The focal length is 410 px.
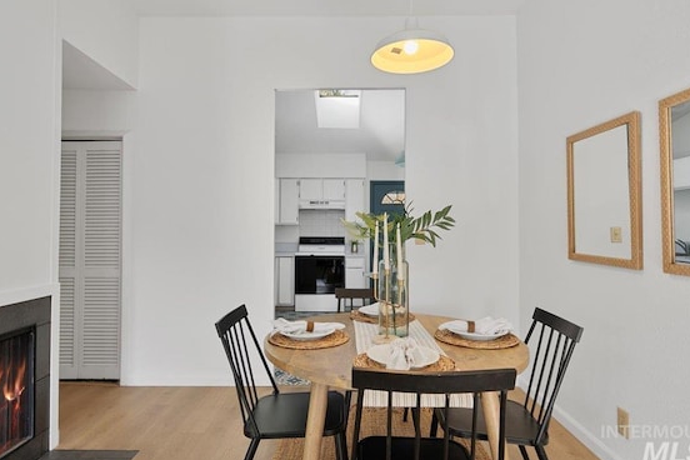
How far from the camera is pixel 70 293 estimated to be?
325cm

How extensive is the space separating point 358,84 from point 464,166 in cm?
107

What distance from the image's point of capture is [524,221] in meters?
3.09

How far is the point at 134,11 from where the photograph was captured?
3.18 metres

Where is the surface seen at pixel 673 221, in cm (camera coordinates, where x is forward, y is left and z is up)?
(165, -136, 3)

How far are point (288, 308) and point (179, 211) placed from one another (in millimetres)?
3212

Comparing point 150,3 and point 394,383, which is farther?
point 150,3

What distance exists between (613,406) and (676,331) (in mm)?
611

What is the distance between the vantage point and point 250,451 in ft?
5.25

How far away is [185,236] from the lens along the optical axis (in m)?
3.24

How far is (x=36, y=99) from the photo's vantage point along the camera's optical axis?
2140mm

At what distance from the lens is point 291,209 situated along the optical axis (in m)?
6.30

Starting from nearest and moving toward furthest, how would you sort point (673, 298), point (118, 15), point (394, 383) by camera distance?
point (394, 383), point (673, 298), point (118, 15)

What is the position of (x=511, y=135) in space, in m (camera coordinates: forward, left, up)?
(3.21, -1.33, 0.75)

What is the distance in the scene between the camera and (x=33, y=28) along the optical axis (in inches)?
83.5

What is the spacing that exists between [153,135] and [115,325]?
1518mm

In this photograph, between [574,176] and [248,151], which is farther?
[248,151]

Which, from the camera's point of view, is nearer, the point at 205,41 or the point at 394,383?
the point at 394,383

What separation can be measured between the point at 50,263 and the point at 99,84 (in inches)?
61.3

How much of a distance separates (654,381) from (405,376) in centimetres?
138

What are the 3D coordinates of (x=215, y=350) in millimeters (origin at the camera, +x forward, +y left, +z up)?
(3194, 1005, -940)

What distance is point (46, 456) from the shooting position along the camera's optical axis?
217cm

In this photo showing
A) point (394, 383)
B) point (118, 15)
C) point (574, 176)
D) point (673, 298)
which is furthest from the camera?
point (118, 15)
